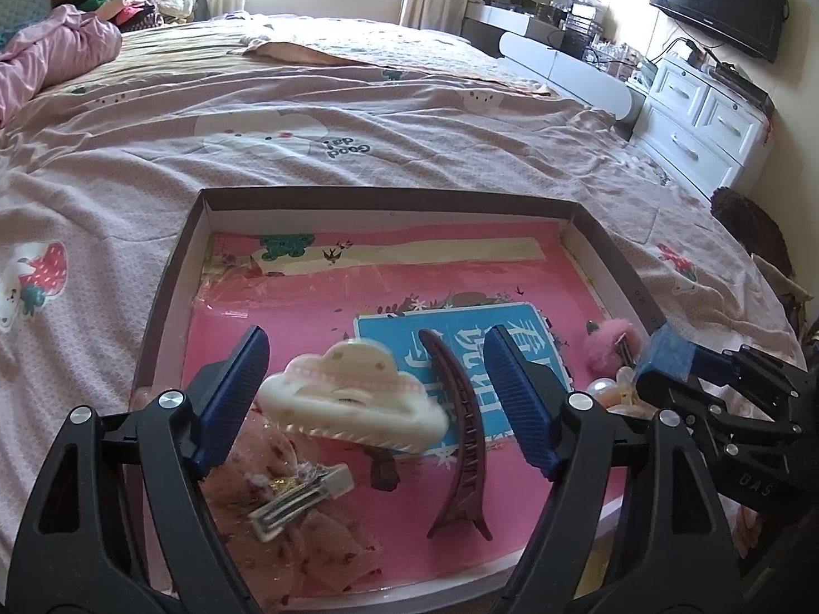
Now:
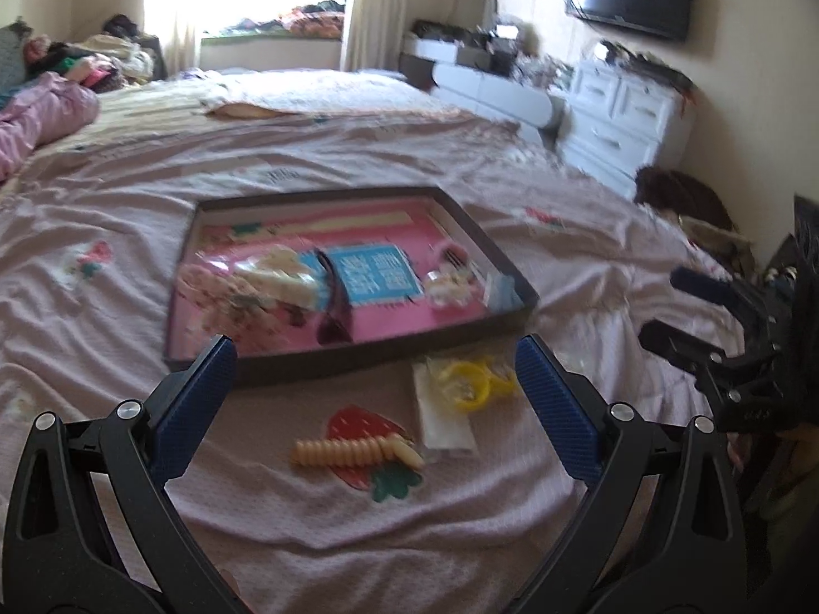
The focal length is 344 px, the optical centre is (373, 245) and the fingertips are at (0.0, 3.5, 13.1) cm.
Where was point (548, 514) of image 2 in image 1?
out of view
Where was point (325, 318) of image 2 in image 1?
[442, 480]
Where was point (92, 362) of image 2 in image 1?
[21, 491]
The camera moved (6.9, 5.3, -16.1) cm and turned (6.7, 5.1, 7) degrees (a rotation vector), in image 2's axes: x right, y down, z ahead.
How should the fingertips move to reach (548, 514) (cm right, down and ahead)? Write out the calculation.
Match in image 1: out of view, so can't triangulate
Depth by eye ≈ 13.6 cm
Right of the camera ≈ 10.3 cm
Down from the camera ≈ 15.9 cm
Offset = (right, down, depth) − fingertips = (10.3, 15.9, 13.6) − (0.0, 3.5, 13.1) = (10.3, 12.4, 0.5) cm
Between the fingers? no
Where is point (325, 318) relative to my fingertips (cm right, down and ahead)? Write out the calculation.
Match in image 1: (442, 480)
Lens distortion: too large to triangulate
Depth by eye ≈ 25.1 cm
Right of the camera = (x − centre x) × depth ÷ focal length = (325 − 373) × 25.1 ÷ 344 = -3.5 cm
Down from the camera = (y − centre y) × depth ÷ focal length = (318 − 245) × 25.1 ÷ 344 = 5.3 cm
Offset = (right, down, depth) − fingertips = (-3.5, 5.3, 25.1) − (0.0, 3.5, 13.1) = (-3.5, 1.8, 12.0) cm
Between the fingers? no
